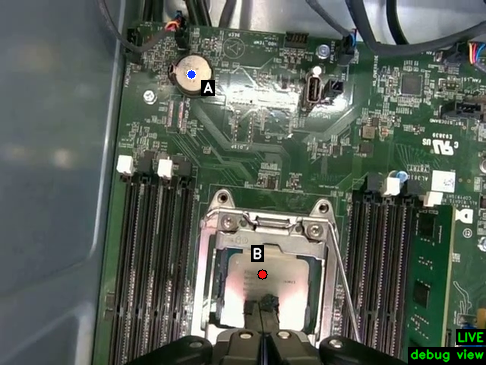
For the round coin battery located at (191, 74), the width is 2.2 cm.
